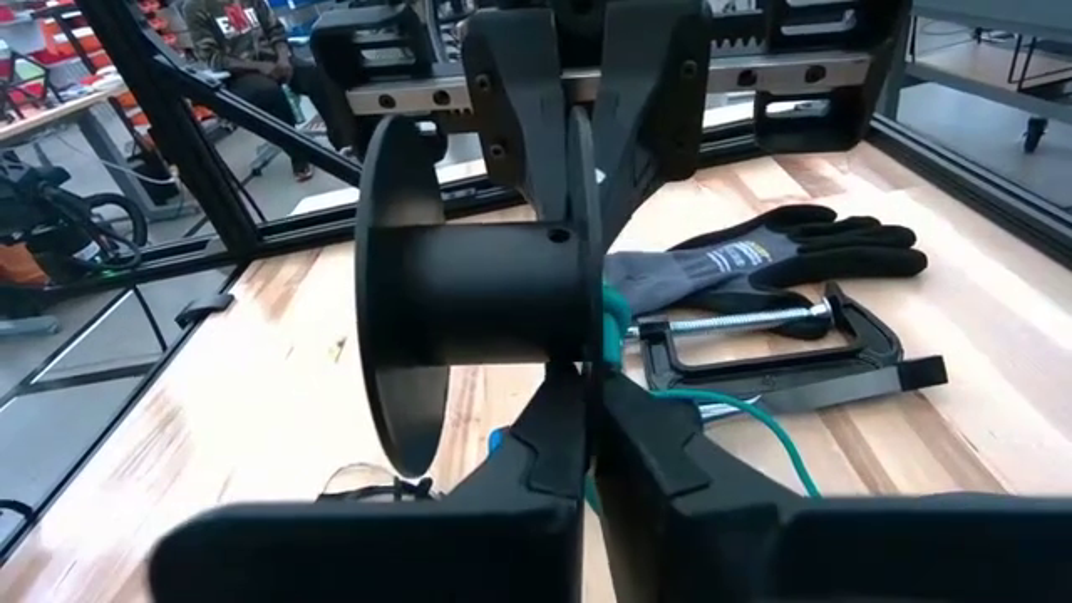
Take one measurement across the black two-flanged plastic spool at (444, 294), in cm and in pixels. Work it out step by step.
Physical size ≈ 4.1 cm
Edges: (355, 296), (598, 291)
Size in the image = sqrt((598 - 355)^2 + (296 - 291)^2) = 243 px
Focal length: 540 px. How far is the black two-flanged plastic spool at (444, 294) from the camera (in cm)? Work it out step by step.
Depth = focal length * physical size / size in the image = 540 * 4.1 / 243 = 9.1 cm
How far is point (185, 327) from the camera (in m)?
0.578
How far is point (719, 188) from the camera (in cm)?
57.0
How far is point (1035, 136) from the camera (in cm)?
205.5
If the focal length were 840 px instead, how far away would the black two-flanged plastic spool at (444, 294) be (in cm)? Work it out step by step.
Depth = focal length * physical size / size in the image = 840 * 4.1 / 243 = 14.2 cm
